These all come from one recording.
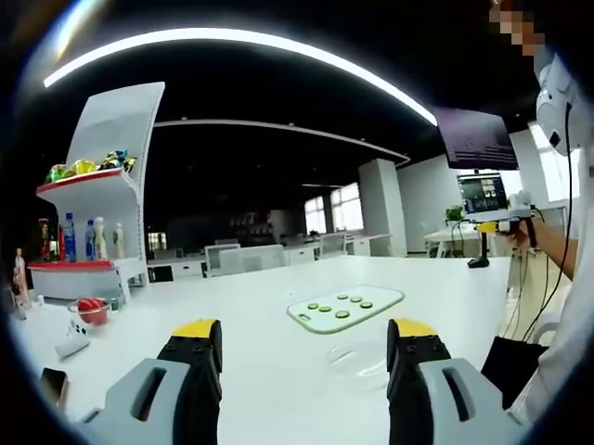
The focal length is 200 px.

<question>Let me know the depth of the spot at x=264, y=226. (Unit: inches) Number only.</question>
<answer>175.1</answer>
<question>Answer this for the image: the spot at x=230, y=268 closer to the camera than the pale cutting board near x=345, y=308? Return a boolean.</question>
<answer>false</answer>
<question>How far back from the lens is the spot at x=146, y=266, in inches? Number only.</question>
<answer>30.9</answer>
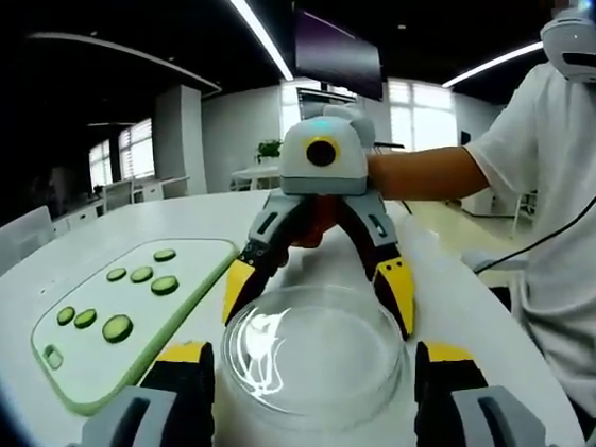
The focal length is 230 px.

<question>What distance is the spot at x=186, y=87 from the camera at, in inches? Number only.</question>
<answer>135.4</answer>
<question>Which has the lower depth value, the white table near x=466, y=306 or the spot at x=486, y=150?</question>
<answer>white table near x=466, y=306</answer>
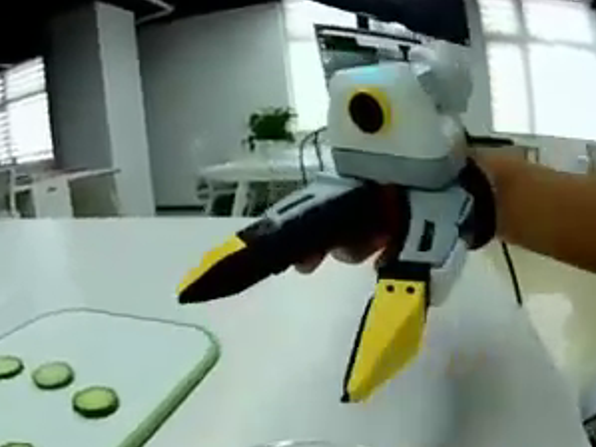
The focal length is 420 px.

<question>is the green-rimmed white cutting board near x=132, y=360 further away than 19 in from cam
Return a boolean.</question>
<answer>false</answer>
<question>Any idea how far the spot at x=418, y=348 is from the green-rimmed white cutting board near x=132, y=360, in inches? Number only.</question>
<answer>8.5</answer>
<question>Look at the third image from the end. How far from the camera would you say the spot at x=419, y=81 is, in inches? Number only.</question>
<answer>71.4</answer>
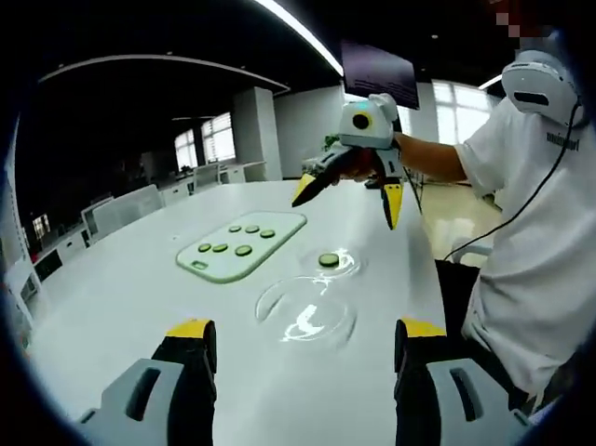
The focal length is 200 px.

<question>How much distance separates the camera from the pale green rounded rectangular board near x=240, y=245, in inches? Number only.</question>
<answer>14.6</answer>
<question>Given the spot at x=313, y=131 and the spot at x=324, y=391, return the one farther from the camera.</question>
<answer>spot at x=313, y=131</answer>
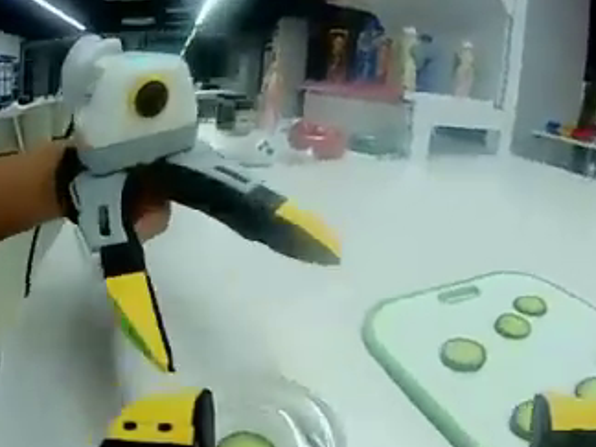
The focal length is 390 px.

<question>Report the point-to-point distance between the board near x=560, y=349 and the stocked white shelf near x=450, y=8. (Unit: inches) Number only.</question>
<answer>46.1</answer>
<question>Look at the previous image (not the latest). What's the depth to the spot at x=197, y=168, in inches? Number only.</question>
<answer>88.0</answer>
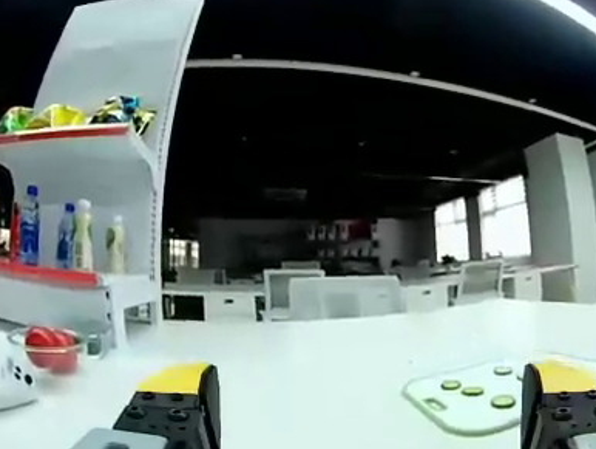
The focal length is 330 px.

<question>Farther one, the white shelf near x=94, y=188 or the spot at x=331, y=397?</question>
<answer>white shelf near x=94, y=188</answer>
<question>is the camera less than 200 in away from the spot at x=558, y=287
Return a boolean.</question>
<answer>true</answer>
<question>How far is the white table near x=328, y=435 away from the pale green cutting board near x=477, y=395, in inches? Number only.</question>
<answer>8.0</answer>
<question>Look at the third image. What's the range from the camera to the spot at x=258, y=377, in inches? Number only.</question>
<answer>11.1</answer>
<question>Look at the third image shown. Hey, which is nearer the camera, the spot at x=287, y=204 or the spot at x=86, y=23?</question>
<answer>spot at x=287, y=204</answer>
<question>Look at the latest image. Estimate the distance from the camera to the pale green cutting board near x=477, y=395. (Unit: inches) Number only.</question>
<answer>13.3</answer>
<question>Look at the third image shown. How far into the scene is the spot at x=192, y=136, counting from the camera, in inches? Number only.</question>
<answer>193.5</answer>
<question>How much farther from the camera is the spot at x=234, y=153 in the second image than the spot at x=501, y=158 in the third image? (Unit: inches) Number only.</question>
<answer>174.5</answer>
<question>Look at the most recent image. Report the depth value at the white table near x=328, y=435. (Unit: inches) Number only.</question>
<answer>12.1</answer>
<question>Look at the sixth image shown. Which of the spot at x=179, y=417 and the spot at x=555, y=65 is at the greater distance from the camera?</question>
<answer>spot at x=555, y=65</answer>
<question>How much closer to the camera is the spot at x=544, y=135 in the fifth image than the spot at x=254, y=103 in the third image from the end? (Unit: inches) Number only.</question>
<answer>62.4</answer>
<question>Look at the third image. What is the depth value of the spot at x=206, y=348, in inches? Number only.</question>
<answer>12.2</answer>
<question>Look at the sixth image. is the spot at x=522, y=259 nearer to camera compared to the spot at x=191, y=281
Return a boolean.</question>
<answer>false</answer>
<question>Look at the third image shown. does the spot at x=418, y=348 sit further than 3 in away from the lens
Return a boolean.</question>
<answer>true</answer>
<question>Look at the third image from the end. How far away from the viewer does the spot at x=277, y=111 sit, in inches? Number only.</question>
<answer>186.5</answer>
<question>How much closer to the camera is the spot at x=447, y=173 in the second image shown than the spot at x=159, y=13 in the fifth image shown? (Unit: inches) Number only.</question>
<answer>223.1</answer>
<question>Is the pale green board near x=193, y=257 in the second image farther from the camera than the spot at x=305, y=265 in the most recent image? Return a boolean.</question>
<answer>false</answer>
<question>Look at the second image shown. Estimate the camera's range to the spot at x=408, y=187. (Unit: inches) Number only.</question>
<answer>10.7</answer>
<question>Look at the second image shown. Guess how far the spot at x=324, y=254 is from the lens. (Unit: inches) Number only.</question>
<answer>10.0</answer>
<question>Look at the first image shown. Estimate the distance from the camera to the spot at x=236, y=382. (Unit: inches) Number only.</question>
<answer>7.7</answer>
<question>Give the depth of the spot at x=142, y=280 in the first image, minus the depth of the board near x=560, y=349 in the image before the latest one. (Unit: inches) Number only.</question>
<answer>20.4</answer>
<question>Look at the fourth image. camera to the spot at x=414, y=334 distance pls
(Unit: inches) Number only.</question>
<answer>3.1</answer>
